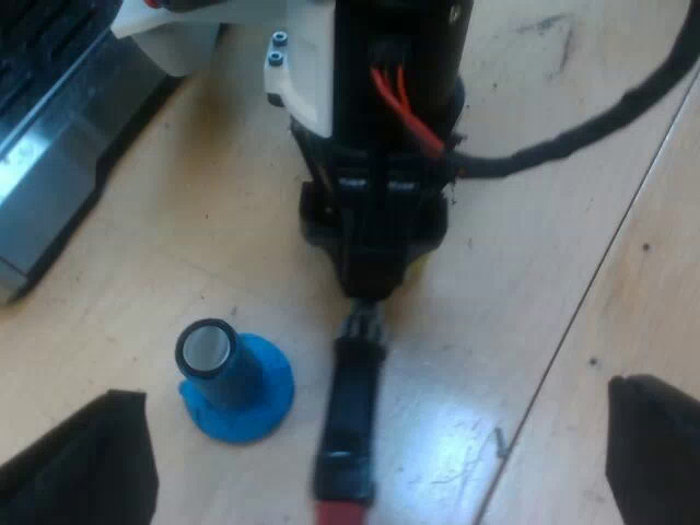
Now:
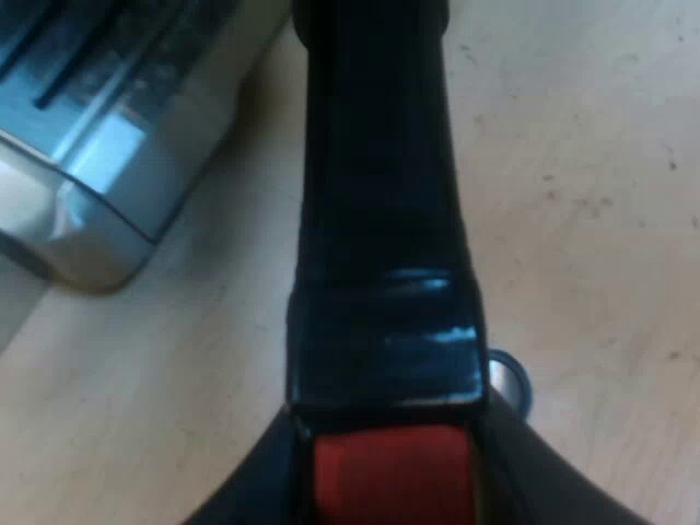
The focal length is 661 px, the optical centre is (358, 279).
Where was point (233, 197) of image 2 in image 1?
[101, 244]
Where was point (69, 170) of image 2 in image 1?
out of view
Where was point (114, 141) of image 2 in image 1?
out of view
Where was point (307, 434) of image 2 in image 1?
on the gripper
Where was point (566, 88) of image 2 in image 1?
hidden
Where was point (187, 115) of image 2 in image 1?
[44, 182]
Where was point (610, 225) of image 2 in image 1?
hidden
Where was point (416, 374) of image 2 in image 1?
moved
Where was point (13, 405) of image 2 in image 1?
out of view
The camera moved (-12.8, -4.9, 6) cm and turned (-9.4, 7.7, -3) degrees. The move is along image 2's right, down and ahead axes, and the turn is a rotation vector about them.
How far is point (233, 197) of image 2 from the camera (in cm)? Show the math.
Match in image 1: (101, 244)
Lens distortion: small
Corrected for the turn = (101, 244) rotated by (9.4, -7.7, 3) degrees = (-11, 110)
Shift in x = -11 − 233 = -244 px
Pixels from centre = -11 − 358 = -369 px
Depth = (focal length × move right − pixels from centre × move ahead) / shift = (661 × (-12.8) − (-369) × 6) / (-244) = (-8460.8 − (-2214)) / (-244) = -6246.8 / (-244) = 25.6 cm
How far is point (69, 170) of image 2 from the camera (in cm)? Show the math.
Match in image 1: out of view, so can't triangulate
Depth by eye ≈ 19.6 cm
